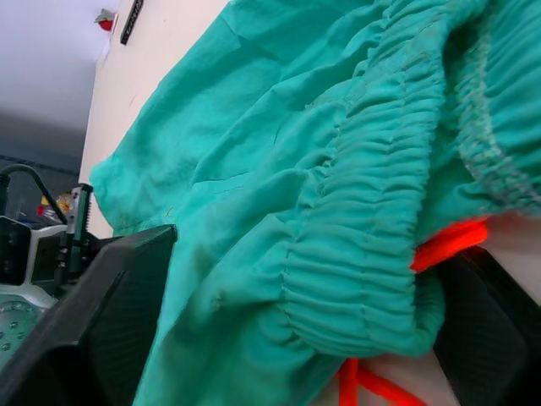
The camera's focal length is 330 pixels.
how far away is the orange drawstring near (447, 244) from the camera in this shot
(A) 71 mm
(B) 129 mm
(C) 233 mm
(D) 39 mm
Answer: A
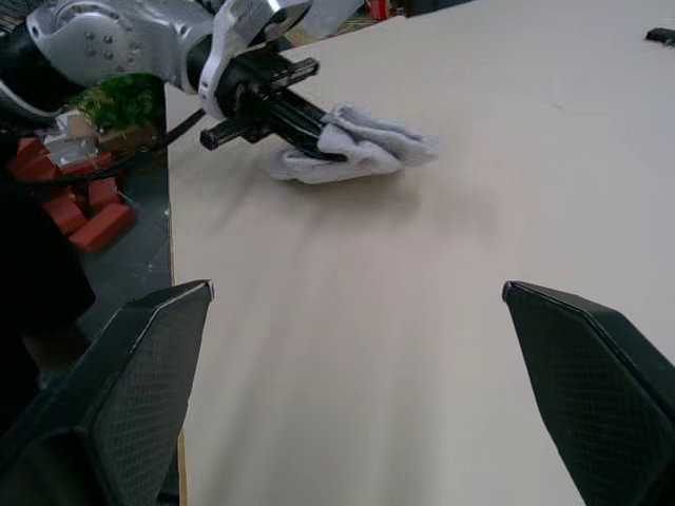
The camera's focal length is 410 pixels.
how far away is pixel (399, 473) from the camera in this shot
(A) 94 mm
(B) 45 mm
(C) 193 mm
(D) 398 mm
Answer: C
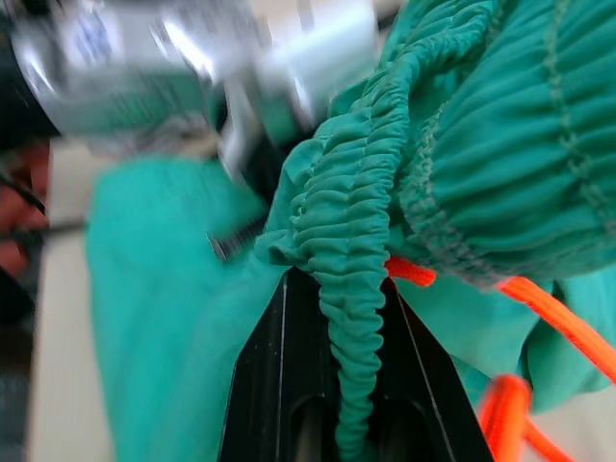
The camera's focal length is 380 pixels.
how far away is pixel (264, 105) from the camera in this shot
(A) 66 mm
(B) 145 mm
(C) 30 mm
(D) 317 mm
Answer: B
